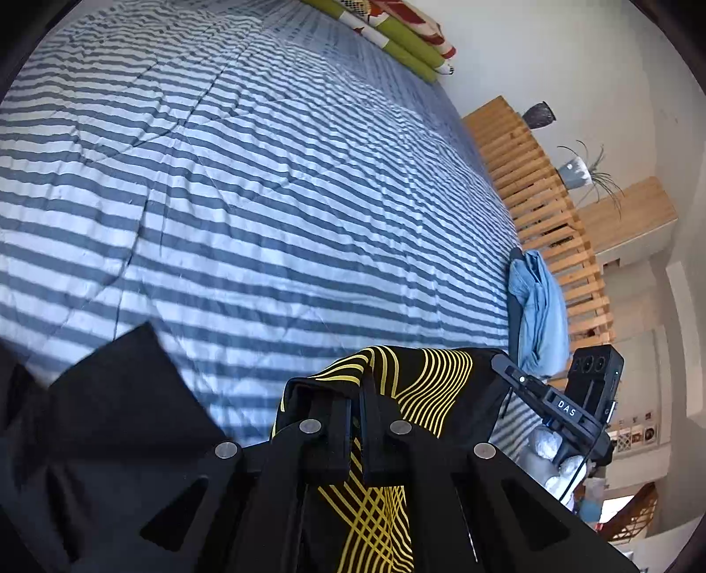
- How far does the camera sit from point [133, 193]?
- Roughly 15.5 cm.
- How far does the camera sit from point [259, 334]?
- Roughly 20.4 cm.
- How far does the camera sit from point [460, 242]?
- Roughly 48.3 cm.
- How far does the camera sit from point [274, 392]?
- Roughly 19.6 cm.
- How far does the camera sit from point [120, 259]?
- Roughly 14.2 cm.
- How far does the camera sit from point [313, 363]?
- Roughly 22.7 cm.
- I want to know how far point [268, 173] is from the camera.
- Roughly 25.5 cm.
- What distance separates point [313, 363] from point [133, 193]?
- Roughly 21.5 cm.
